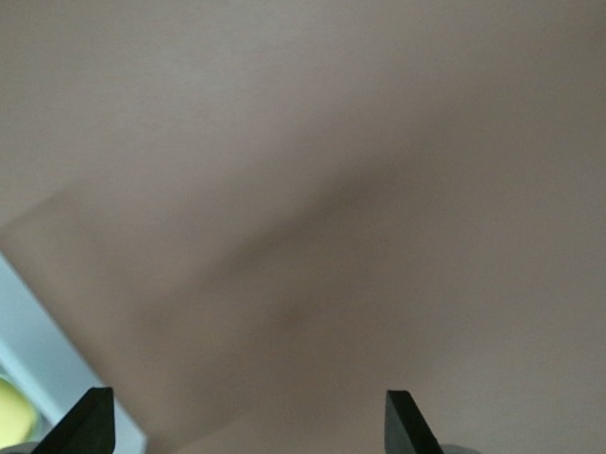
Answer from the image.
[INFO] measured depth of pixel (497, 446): 57 cm
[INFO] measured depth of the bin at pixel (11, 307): 41 cm
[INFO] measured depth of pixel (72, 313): 48 cm
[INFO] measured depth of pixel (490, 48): 44 cm
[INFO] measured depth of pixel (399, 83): 44 cm
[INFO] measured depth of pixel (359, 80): 44 cm
